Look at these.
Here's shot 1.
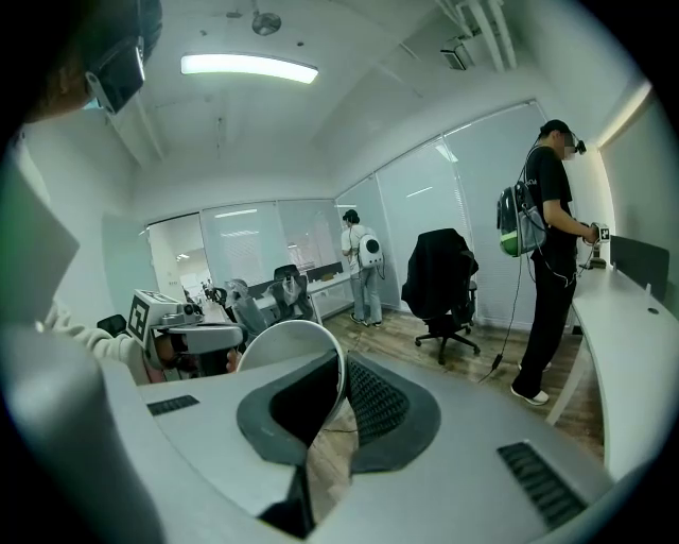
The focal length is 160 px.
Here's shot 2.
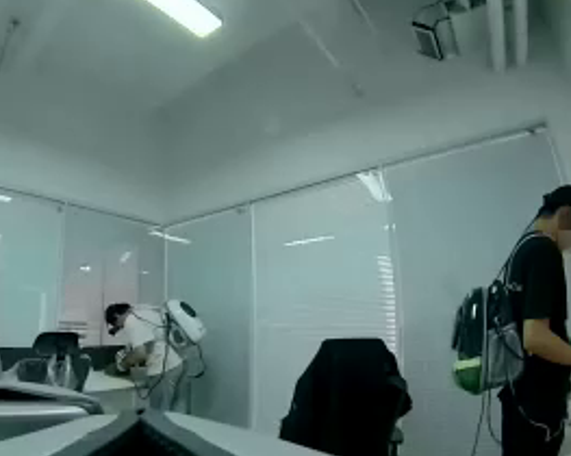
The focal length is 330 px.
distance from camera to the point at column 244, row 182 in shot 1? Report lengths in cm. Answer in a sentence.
It's roughly 206 cm from the lens.
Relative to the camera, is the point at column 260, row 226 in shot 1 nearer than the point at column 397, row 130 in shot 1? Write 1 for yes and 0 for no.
0
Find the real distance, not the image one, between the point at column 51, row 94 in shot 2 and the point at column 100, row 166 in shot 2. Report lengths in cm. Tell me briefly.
approx 82 cm
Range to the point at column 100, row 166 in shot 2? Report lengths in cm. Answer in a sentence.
Its depth is about 265 cm.
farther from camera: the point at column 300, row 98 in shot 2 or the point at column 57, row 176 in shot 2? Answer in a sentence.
The more distant is the point at column 300, row 98 in shot 2.
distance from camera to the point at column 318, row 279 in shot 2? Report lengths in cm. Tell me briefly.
Estimated at 252 cm.
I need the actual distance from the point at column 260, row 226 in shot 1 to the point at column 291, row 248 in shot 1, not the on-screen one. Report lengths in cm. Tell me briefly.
About 60 cm, straight-line.
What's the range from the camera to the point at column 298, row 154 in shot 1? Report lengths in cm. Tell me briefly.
Estimated at 250 cm.
